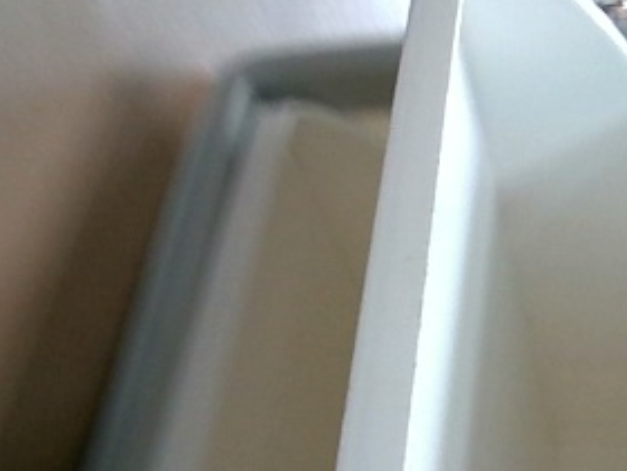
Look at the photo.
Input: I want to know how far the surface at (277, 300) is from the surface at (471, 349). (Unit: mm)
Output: About 61 millimetres
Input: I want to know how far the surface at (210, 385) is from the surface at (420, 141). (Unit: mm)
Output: About 87 millimetres
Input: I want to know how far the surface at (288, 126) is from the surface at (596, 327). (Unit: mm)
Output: About 120 millimetres
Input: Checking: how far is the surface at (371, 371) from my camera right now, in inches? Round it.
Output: About 6 inches
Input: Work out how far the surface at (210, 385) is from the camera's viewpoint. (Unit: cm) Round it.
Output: About 22 centimetres
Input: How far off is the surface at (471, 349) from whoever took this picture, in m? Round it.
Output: About 0.23 metres
